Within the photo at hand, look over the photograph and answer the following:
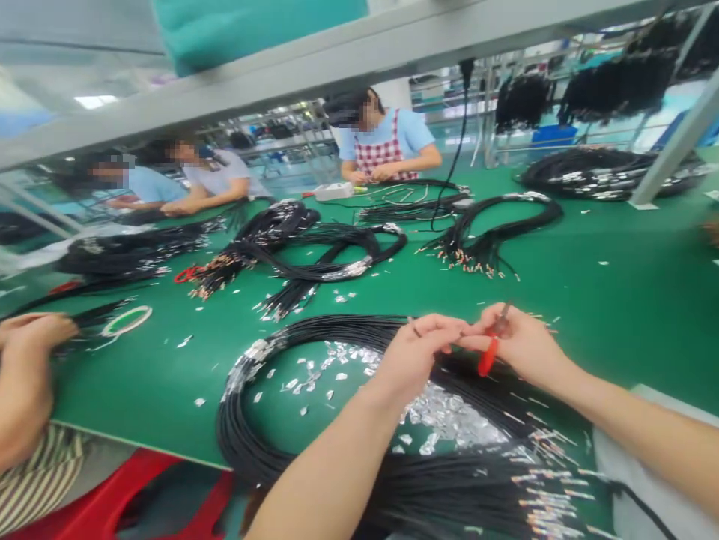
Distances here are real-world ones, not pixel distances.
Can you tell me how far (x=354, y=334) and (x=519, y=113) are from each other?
2617 mm

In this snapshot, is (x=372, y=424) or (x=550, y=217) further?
(x=550, y=217)

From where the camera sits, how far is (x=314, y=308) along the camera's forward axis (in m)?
0.511

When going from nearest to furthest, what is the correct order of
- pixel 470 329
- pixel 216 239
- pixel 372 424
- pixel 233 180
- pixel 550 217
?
pixel 372 424
pixel 470 329
pixel 550 217
pixel 216 239
pixel 233 180

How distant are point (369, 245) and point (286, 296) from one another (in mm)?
255

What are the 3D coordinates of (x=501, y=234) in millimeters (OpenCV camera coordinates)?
(340, -114, 520)

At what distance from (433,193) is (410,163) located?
0.694 ft

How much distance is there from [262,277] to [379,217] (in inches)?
16.38

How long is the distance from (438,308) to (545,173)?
2.342ft

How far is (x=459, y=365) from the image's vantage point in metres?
0.321

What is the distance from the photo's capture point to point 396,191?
952 mm

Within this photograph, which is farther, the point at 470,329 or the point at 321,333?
the point at 321,333

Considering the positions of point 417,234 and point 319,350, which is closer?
point 319,350

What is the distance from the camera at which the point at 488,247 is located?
0.504 m

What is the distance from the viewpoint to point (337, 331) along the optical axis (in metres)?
0.430

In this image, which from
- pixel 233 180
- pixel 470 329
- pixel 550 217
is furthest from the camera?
pixel 233 180

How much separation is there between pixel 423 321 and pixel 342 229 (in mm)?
581

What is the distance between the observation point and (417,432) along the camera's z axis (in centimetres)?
28.2

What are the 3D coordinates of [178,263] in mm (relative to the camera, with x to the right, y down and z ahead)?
(-605, -32, 892)

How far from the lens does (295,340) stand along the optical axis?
17.27 inches

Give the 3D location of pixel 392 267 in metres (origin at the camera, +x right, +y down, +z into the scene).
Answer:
(0.079, -0.007, 0.547)

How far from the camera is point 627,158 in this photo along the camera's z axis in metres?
0.629

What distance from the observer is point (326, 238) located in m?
0.753
